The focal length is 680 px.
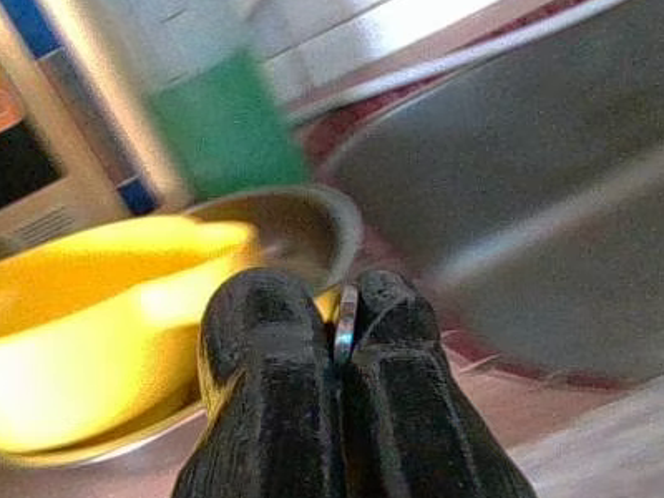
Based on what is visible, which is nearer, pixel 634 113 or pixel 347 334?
pixel 347 334

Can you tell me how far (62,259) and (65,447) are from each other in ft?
0.309

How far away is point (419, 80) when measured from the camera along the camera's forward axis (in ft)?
1.509

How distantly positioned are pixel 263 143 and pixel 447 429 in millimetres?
295

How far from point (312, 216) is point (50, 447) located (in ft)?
0.476

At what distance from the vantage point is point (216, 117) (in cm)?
33.1

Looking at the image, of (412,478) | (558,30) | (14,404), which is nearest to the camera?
(412,478)

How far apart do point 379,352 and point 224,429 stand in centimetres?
2.2

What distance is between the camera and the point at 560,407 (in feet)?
0.599

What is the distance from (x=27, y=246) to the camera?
330mm

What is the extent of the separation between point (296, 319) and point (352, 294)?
11mm

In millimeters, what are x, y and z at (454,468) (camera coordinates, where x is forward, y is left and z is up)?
(63, -11, -21)

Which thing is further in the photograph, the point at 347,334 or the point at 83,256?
the point at 83,256

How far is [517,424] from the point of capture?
0.182 m

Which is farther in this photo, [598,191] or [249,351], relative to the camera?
[598,191]

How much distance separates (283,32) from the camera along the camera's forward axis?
1.656 ft

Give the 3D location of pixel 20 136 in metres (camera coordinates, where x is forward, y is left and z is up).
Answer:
(0.311, 0.149, 0.054)

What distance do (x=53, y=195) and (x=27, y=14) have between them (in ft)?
0.277

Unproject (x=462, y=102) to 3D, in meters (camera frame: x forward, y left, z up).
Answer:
(0.464, -0.087, 0.099)

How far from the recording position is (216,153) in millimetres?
339

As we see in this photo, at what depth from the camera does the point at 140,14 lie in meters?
0.307

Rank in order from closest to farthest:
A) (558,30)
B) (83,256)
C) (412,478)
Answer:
(412,478) < (83,256) < (558,30)

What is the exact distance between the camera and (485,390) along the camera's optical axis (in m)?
0.198
